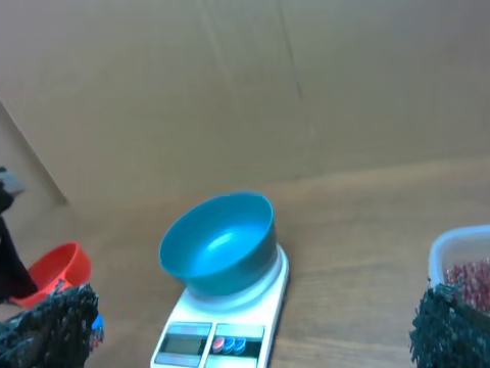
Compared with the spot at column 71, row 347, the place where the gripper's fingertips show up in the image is higher.
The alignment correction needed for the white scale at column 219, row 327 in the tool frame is 5 centimeters to the left and 27 centimeters down.
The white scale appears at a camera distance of 41 centimeters.
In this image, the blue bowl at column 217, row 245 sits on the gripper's left.
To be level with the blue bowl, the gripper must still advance 36 centimeters.
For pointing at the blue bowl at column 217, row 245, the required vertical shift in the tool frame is down.
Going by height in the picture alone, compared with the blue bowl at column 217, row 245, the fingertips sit lower.
